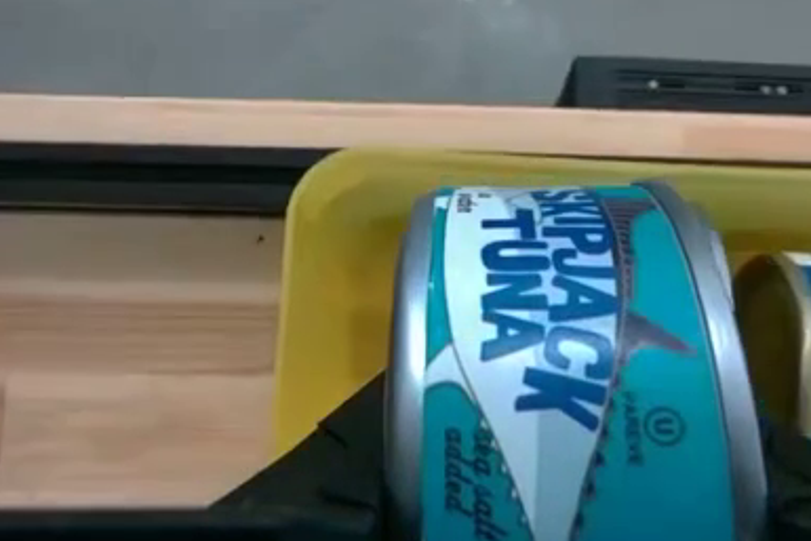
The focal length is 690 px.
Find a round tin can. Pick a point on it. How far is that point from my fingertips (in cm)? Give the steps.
Where the fingertips would meet: pixel (530, 366), depth: about 11.0 cm
Round tin can: pixel (576, 472), depth: about 5.9 cm
Forward = object depth - fingertip depth = 5.9 - 11.0 = -5.1 cm
Right of the fingertips: about -0.1 cm
Down from the fingertips: about 0.1 cm
Total distance = sqrt(forward^2 + right^2 + down^2) = sqrt((-5.1)^2 + (-0.1)^2 + 0.1^2) = 5.1 cm
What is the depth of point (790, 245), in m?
0.20
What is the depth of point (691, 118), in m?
0.24
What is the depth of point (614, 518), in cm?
5.8
